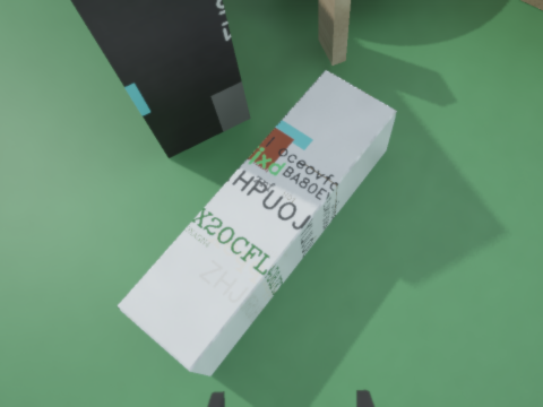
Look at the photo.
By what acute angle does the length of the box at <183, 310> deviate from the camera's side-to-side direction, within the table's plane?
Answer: around 51 degrees
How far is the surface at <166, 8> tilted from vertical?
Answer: around 0 degrees
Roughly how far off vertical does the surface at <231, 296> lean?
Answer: around 90 degrees
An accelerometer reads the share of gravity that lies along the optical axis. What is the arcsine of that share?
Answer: around 67 degrees
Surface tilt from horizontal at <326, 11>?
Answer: around 90 degrees
